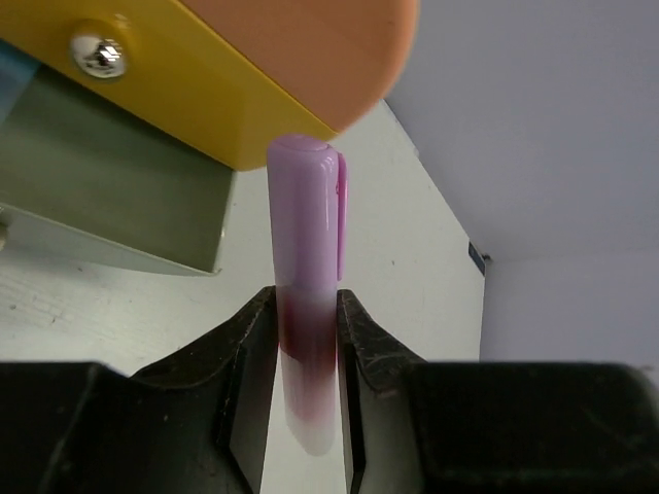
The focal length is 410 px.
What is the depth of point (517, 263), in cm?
95.7
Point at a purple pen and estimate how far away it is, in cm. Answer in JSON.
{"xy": [307, 174], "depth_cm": 10.1}
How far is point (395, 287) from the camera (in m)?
0.595
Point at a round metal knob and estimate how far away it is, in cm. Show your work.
Pixel: (99, 56)
Endpoints: (98, 36), (98, 77)
Span in pixels = 77 − 36 = 41 px
Real span ≈ 1.5 cm
Depth = focal length × real span ÷ span in pixels = 410 × 1.5 ÷ 41 = 15.0 cm
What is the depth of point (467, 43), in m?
0.547
